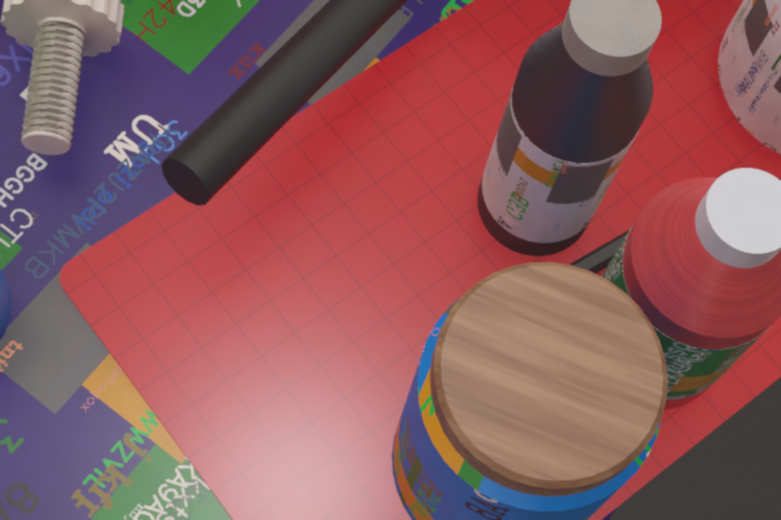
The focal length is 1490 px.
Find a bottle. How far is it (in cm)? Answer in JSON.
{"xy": [704, 273], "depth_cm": 49.2}
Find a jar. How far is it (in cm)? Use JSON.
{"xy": [530, 400], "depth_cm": 45.6}
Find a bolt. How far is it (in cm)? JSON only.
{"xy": [58, 60], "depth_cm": 58.9}
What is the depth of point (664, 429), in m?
0.59
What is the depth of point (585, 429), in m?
0.45
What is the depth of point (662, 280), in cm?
50.2
